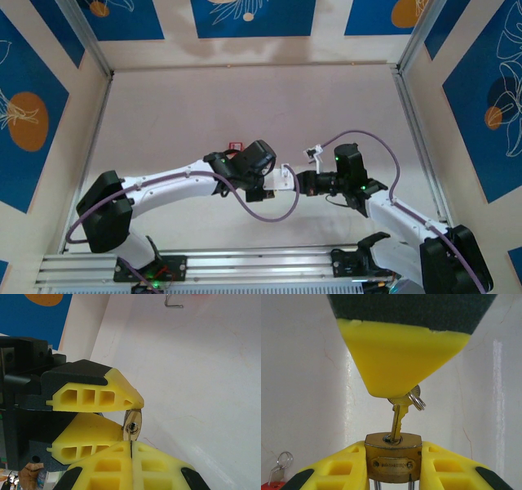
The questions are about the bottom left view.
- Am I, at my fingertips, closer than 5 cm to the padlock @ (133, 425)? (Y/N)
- Y
